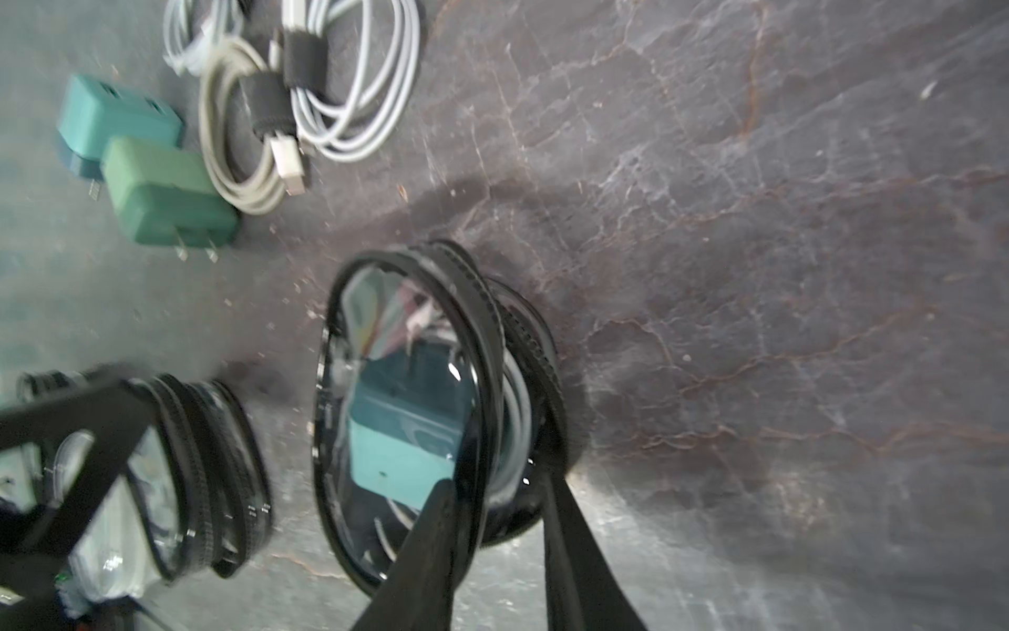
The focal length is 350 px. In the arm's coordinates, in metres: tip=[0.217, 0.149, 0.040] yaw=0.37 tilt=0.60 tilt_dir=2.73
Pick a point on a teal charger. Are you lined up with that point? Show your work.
Teal charger: pixel (106, 110)
Where the gripper would land if lowered vertically: (510, 491)
Error right in the picture ≈ -0.222 m
Error up in the picture ≈ 0.138 m
Picture right, in the arm's axes = (cos(yaw), sin(yaw)) = (cos(0.37), sin(0.37)) = (0.932, 0.362)
Picture up, in the arm's axes = (-sin(yaw), cos(yaw)) = (-0.362, 0.932)
Move = error right × picture right + error up × picture up = -0.222 × (0.932, 0.362) + 0.138 × (-0.362, 0.932) = (-0.257, 0.048) m
New position = tip + move = (0.217, 0.149) + (-0.257, 0.048) = (-0.040, 0.197) m
Distance to move = √((-0.257)² + 0.048²) = 0.261 m
Lined up (within 0.02 m)? 0.261 ≥ 0.02, so no
